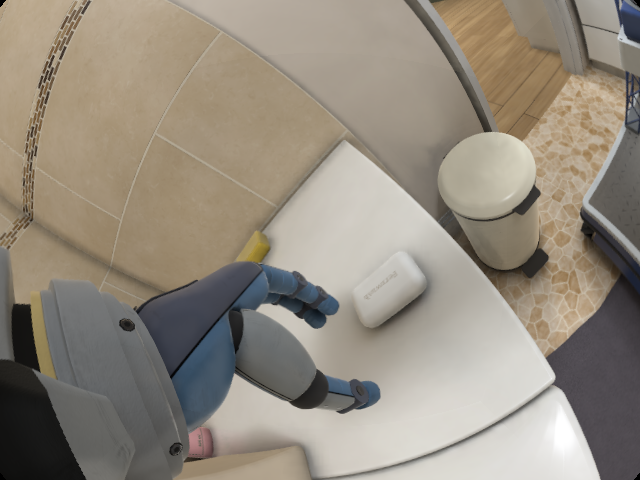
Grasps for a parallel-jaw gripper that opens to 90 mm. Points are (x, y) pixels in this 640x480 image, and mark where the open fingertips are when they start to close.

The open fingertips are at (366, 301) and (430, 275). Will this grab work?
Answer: No

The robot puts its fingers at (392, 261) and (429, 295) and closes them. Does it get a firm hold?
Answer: Yes

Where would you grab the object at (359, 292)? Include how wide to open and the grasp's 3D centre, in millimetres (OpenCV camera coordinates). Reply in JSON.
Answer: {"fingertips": [[364, 276], [395, 335]], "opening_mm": 87, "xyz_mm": [64, 69, 248]}

